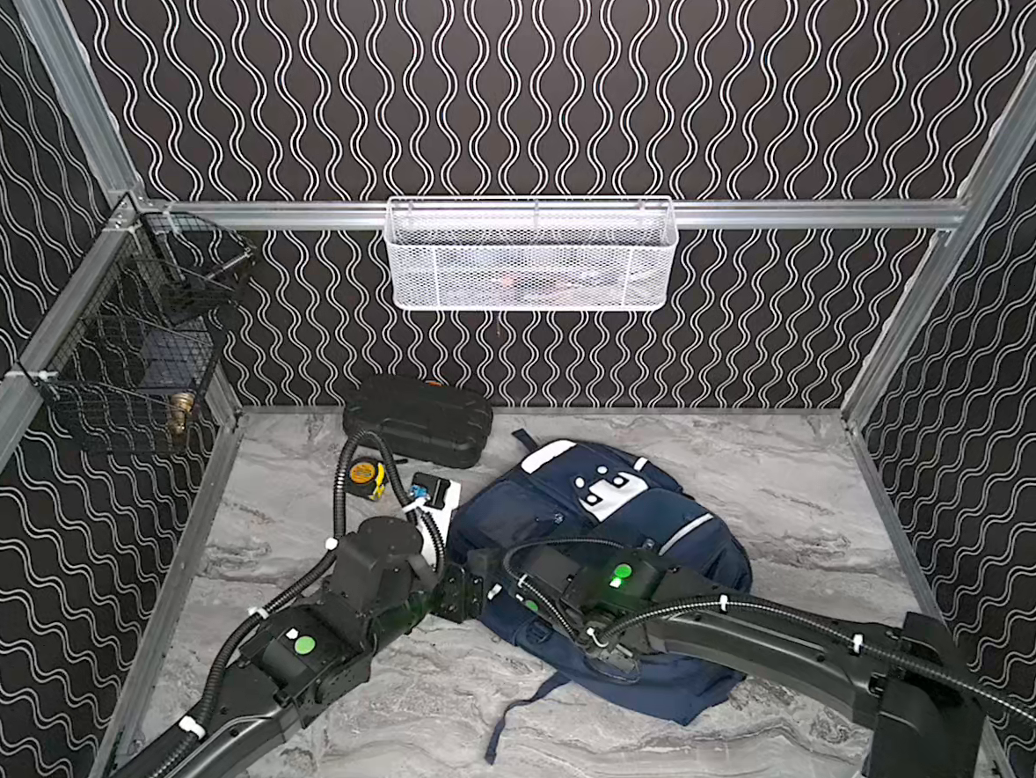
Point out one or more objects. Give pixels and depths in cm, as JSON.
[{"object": "black zippered case", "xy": [448, 423], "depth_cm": 112.6}]
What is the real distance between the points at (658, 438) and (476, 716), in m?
0.591
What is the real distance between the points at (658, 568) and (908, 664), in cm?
20.1
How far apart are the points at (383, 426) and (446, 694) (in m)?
0.465
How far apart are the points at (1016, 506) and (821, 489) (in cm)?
30.1
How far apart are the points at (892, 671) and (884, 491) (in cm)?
79.6
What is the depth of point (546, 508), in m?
0.974
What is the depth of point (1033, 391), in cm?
82.5
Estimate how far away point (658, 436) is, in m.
1.197
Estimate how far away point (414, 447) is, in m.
1.119
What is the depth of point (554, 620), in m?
0.646
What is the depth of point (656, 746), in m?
0.853
